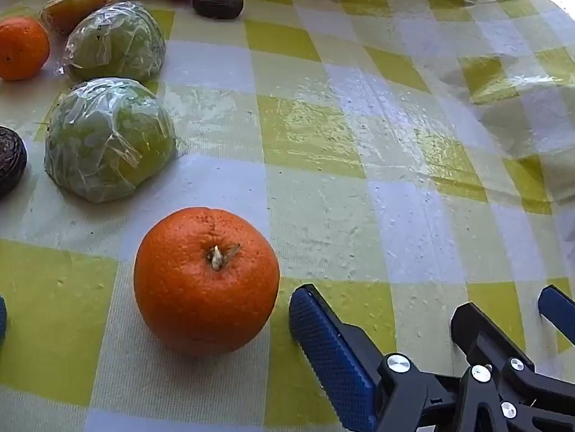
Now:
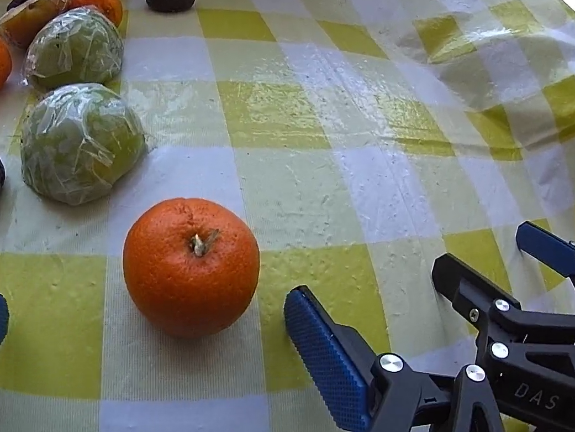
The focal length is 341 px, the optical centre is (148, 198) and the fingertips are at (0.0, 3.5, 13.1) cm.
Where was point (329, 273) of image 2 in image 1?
[347, 309]
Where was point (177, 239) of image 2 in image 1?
[195, 249]
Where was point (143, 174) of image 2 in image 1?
[169, 180]
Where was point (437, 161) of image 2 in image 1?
[469, 205]
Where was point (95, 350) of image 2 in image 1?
[92, 356]
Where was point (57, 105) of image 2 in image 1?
[88, 96]
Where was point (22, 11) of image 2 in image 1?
out of view
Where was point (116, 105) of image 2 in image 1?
[150, 105]
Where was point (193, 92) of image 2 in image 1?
[231, 102]
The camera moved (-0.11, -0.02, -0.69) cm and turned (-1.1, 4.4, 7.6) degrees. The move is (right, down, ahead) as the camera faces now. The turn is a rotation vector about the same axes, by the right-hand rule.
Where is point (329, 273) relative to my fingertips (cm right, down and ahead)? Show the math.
Same point in image 1: (347, 309)
Lens distortion: too large to triangulate
Estimated depth: about 13.2 cm
Right of the camera: about 7.9 cm
Down from the camera: about 3.3 cm
From the fingertips = (right, down, depth) - fingertips = (7.9, 3.3, 13.2) - (0.0, 3.5, 13.1) = (7.9, -0.2, 0.1) cm
Would the fingertips close on that exact spot? no
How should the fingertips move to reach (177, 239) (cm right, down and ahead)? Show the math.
Same point in image 1: (195, 249)
Lens distortion: small
With the camera's turn undone = (195, 249) rotated by (1.1, -4.4, -7.6) degrees = (174, 237)
Parallax in x = 174 - 177 = -3 px, too small to triangulate
Estimated depth: about 9.8 cm
Right of the camera = (x - centre x) * depth / focal length = (177 - 148) * 9.8 / 341 = 0.8 cm
Down from the camera = (y - centre y) * depth / focal length = (239 - 198) * 9.8 / 341 = 1.2 cm
From the fingertips = (right, down, depth) - fingertips = (0.8, 1.2, 9.8) - (0.0, 3.5, 13.1) = (0.8, -2.3, -3.3) cm
Would the fingertips close on that exact spot? no
